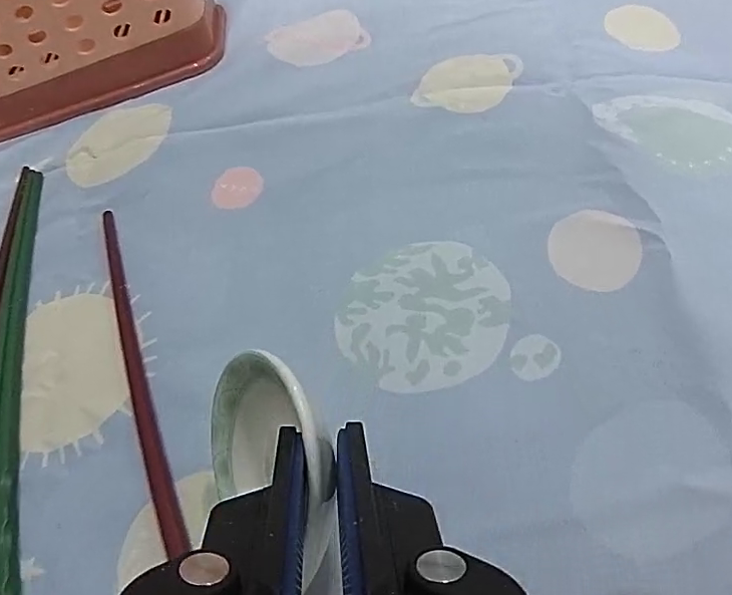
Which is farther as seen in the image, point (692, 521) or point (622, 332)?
point (622, 332)

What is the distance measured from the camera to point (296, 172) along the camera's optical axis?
0.723 feet

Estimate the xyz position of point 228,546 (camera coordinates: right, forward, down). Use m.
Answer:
(-0.020, 0.085, 0.037)

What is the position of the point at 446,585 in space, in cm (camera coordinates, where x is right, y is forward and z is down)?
(1.1, 7.5, 3.7)

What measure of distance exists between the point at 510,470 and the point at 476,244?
7.2 centimetres

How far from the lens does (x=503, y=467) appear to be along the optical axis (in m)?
0.152

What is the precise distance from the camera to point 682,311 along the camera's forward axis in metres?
0.164

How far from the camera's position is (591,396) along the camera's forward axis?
0.515 feet

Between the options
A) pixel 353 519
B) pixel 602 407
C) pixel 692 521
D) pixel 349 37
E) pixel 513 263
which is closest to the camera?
pixel 353 519

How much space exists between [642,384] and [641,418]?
1.0cm

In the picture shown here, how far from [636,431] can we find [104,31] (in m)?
0.259

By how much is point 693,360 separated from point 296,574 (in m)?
0.127

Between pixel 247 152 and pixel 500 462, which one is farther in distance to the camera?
pixel 247 152

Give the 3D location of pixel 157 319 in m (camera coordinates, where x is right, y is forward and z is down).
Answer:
(-0.068, 0.196, 0.007)

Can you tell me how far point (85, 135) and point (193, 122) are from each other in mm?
56

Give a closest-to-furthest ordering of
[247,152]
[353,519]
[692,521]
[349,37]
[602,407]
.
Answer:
[353,519] → [692,521] → [602,407] → [247,152] → [349,37]

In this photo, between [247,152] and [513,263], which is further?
[247,152]

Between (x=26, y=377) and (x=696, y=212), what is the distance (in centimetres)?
23.1

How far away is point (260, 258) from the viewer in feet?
0.664

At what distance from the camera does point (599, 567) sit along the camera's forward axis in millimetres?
132

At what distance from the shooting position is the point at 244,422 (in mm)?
142

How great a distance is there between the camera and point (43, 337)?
19.9cm

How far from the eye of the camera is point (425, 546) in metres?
0.087
